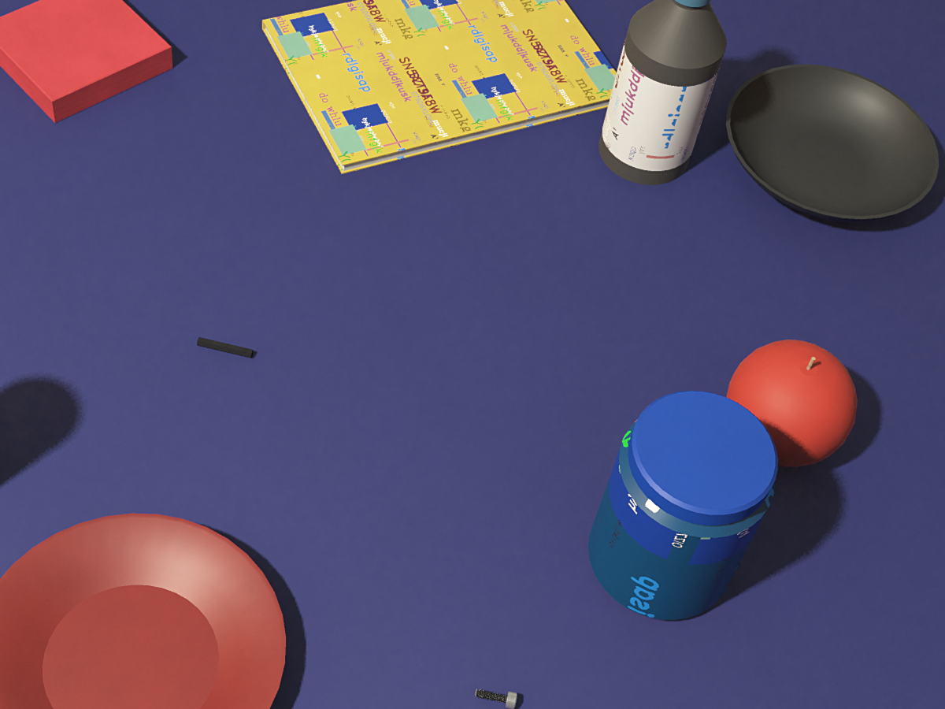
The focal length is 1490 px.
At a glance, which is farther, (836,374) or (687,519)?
(836,374)

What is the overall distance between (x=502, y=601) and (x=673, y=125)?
376 mm

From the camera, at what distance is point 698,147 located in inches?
44.63

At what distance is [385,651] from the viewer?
0.852 m

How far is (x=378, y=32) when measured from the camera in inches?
45.49

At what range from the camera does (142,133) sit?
1.074 metres

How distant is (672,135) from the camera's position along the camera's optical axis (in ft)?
3.492

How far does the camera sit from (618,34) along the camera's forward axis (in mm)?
1202

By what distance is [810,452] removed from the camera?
3.019ft

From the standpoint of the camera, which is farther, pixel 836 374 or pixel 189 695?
pixel 836 374

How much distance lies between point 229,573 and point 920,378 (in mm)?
490

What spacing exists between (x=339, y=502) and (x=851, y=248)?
43.4cm

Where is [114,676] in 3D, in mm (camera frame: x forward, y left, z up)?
(820, 197, -177)

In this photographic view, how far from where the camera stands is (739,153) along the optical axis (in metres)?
1.088

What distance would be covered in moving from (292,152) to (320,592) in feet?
1.170

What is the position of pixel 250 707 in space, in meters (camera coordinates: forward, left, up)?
(0.804, 0.119, -0.190)

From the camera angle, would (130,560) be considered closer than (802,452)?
Yes
